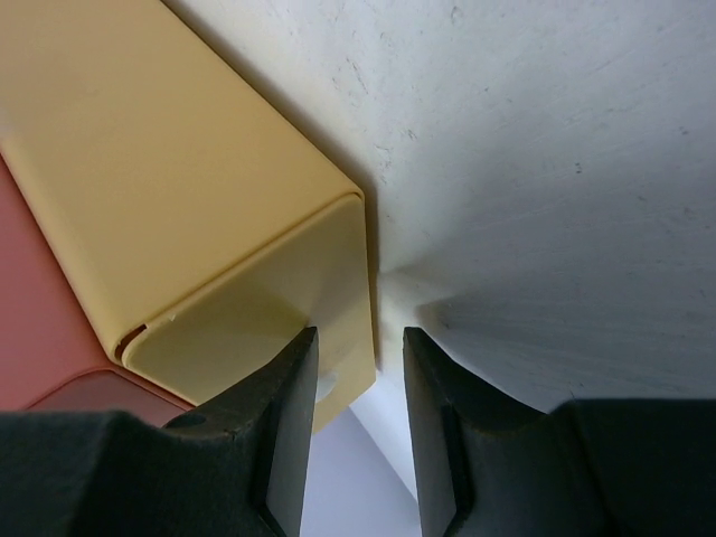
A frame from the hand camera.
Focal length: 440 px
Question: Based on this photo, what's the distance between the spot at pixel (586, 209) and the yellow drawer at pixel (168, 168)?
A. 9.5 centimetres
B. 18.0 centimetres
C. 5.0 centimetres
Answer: A.

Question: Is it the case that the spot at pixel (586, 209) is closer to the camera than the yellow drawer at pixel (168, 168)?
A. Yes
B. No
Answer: A.

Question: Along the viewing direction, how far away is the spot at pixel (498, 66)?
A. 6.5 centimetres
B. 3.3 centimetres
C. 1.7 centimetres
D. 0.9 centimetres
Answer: A.

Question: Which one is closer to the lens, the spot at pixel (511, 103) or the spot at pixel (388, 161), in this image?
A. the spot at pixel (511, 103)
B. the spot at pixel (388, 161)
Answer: A.

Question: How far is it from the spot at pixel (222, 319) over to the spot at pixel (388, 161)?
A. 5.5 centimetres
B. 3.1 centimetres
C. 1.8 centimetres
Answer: A.

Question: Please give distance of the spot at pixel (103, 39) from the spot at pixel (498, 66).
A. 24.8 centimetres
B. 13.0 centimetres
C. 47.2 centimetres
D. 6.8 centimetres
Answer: B.

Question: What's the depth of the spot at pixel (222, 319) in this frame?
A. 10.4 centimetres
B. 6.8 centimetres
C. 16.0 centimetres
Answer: A.

